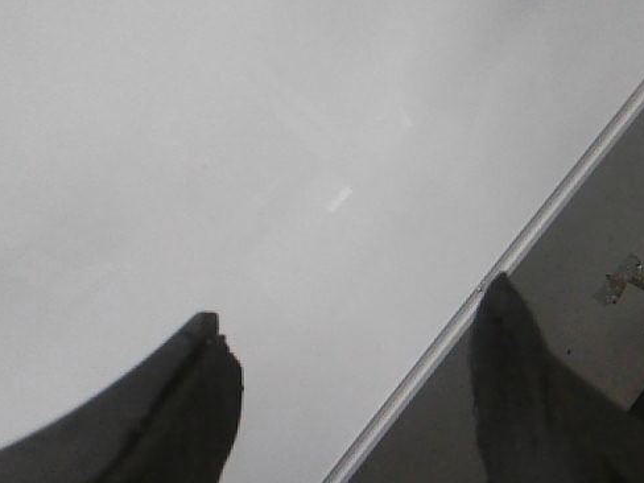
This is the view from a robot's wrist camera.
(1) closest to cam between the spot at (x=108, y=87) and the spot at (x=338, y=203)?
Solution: the spot at (x=108, y=87)
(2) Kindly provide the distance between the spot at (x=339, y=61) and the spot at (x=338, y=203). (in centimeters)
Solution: 7.8 centimetres
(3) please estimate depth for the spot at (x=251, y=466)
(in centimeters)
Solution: 39.3 centimetres
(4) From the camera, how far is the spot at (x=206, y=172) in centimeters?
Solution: 31.4 centimetres
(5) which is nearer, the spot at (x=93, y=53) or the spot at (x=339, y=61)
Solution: the spot at (x=93, y=53)
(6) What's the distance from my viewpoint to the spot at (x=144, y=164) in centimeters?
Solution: 29.8 centimetres
